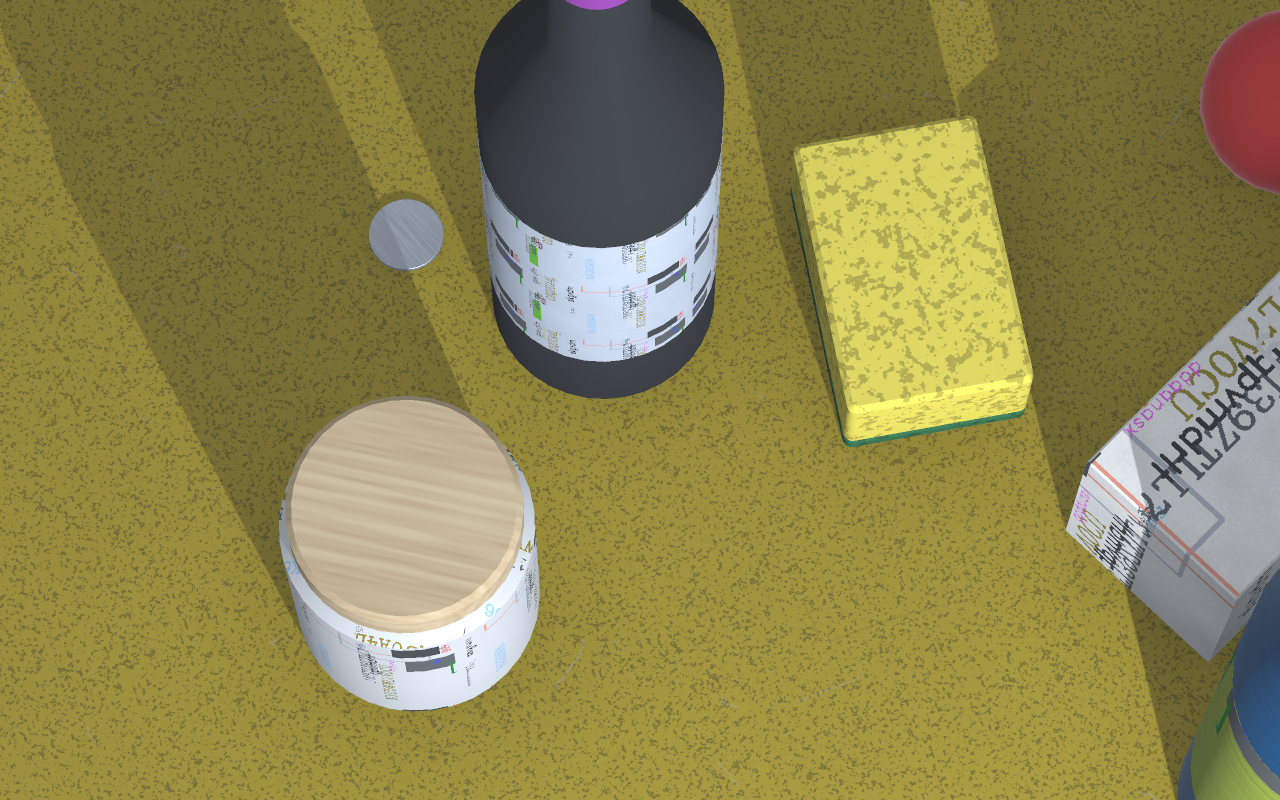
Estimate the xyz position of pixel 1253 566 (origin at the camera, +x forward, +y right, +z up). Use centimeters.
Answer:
(148.3, 19.5, -5.3)

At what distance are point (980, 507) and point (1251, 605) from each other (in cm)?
10.1

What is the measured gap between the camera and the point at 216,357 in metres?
1.59

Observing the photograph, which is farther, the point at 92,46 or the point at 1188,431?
the point at 92,46

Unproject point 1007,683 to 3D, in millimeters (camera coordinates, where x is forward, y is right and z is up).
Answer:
(1551, 122, -94)

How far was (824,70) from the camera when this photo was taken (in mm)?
1619

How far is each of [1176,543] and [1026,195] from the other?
0.560 feet

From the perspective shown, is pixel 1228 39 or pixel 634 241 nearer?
pixel 634 241

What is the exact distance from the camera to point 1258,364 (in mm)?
1504

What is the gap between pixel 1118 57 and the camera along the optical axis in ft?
5.32

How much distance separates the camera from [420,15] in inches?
64.00

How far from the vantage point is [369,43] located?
63.87 inches

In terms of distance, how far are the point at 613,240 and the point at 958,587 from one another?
8.06 inches

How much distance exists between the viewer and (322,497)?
1.46m

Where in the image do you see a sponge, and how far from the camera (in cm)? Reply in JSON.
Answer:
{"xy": [910, 281], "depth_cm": 155.3}

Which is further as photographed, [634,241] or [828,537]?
[828,537]

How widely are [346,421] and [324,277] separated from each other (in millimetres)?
137

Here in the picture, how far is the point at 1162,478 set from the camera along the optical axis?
149.2cm
